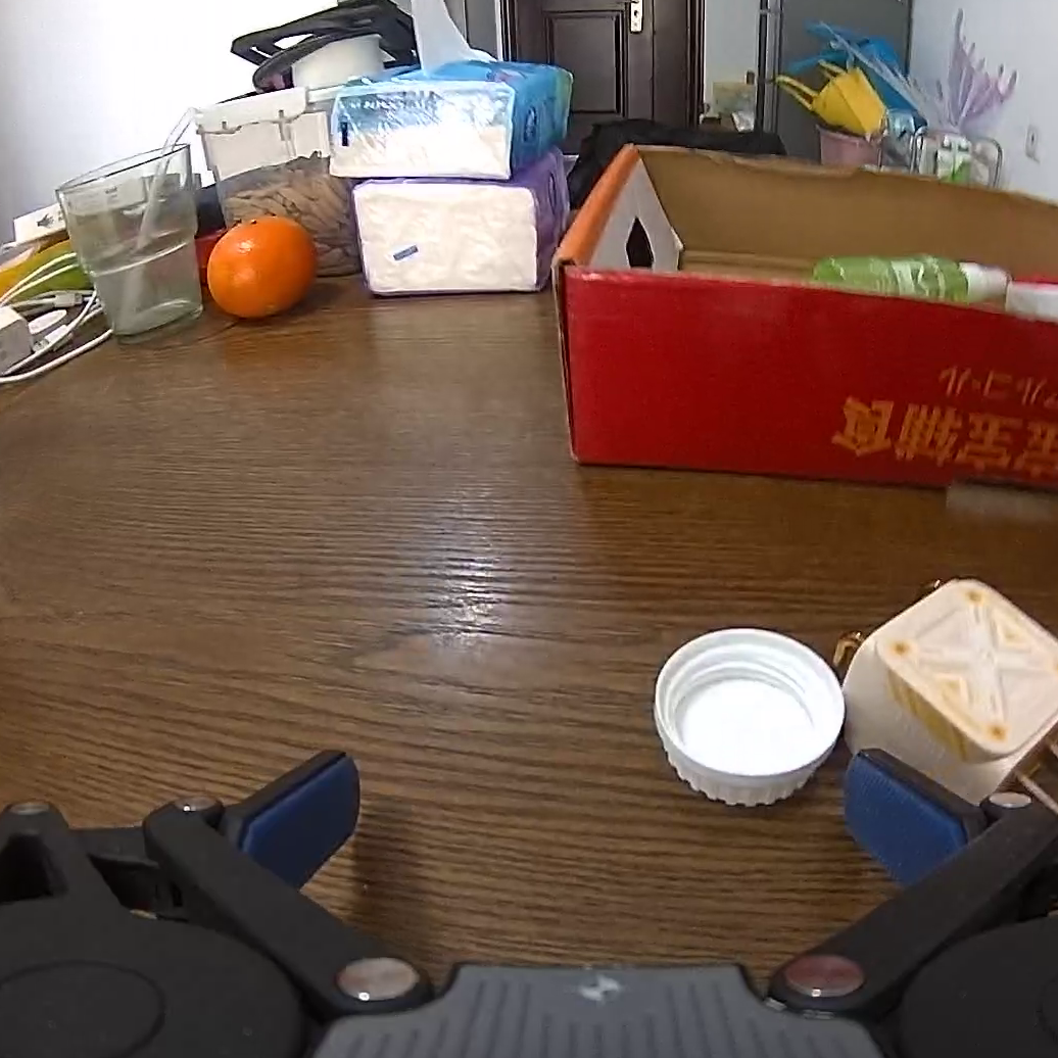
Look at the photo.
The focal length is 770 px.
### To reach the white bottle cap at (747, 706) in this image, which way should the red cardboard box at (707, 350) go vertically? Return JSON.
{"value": "down"}

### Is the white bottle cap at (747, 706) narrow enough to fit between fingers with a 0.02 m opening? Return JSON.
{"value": false}

